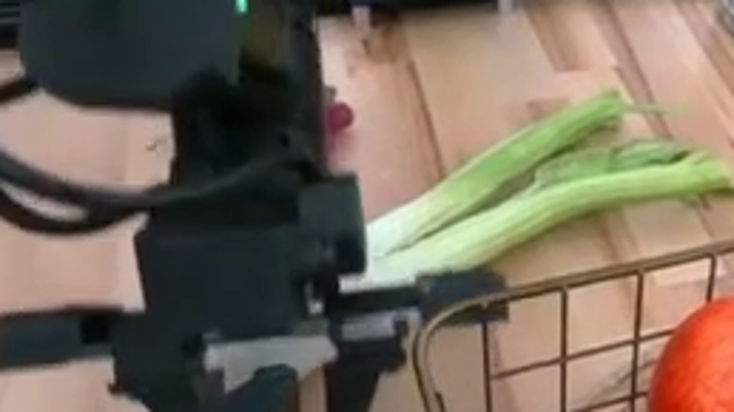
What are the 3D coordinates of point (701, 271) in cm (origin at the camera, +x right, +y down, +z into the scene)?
(18.2, 3.5, 48.0)

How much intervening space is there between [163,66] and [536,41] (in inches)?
16.90

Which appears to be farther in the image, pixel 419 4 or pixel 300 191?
pixel 419 4

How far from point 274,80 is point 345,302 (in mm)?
83

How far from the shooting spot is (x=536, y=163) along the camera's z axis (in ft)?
1.705

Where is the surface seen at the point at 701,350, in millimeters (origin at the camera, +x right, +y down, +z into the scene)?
(108, 47, 285)

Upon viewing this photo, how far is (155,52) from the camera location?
10.67 inches

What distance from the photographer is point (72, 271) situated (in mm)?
522

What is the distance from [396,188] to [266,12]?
257 mm

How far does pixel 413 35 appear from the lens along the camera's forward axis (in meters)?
0.669

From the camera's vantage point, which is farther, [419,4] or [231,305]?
[419,4]

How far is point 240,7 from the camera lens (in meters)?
0.278

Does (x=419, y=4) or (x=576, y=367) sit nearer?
(x=576, y=367)

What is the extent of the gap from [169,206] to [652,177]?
0.301m

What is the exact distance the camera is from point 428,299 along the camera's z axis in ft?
1.105

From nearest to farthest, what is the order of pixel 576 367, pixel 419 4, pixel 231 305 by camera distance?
pixel 231 305 < pixel 576 367 < pixel 419 4

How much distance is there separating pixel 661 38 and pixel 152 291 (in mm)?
464

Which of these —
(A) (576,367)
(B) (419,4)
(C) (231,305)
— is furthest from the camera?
(B) (419,4)

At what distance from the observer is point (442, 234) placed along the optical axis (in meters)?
0.469

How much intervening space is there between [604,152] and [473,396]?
0.187 metres

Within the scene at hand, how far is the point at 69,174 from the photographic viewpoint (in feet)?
1.907

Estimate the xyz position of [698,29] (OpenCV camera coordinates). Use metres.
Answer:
(0.243, -0.131, 0.653)

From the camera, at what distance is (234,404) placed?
9.8 cm
